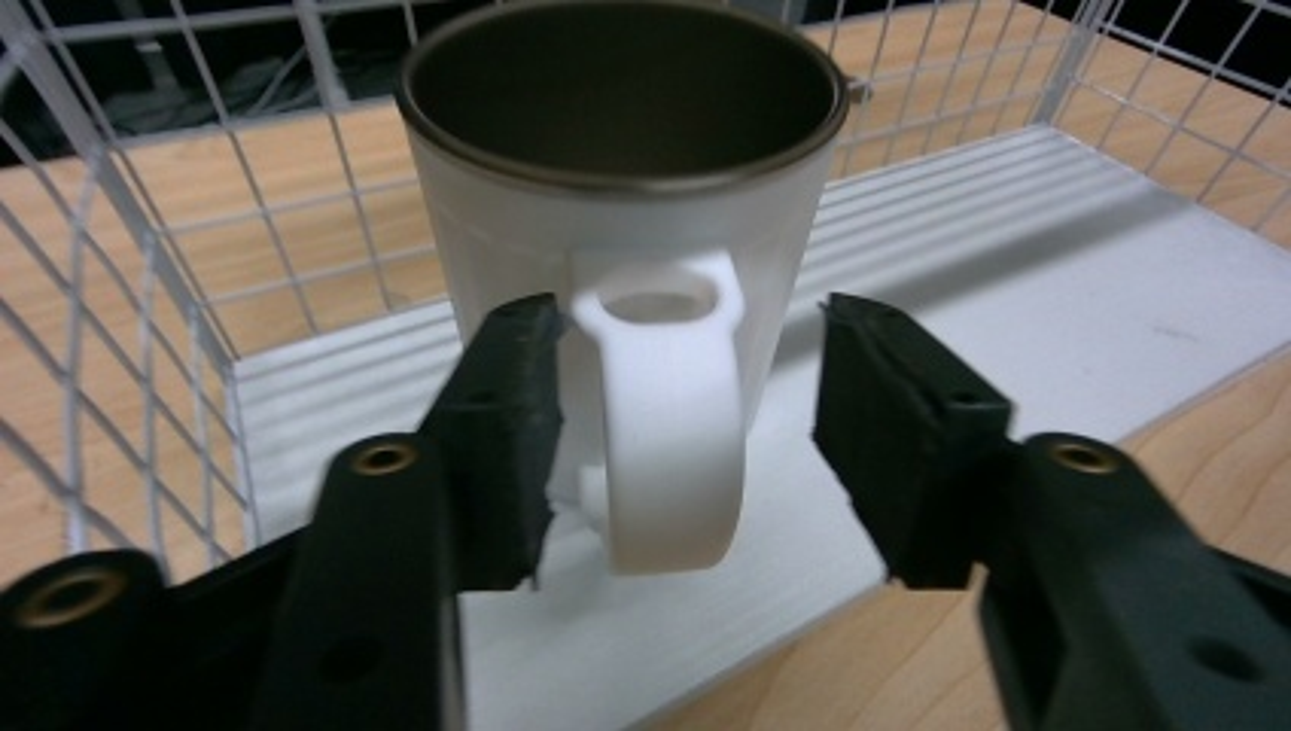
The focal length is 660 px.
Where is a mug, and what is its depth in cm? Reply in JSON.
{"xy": [625, 123], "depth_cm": 17.3}
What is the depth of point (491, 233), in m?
0.114
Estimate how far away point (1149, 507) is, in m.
0.063
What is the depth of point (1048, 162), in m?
0.316
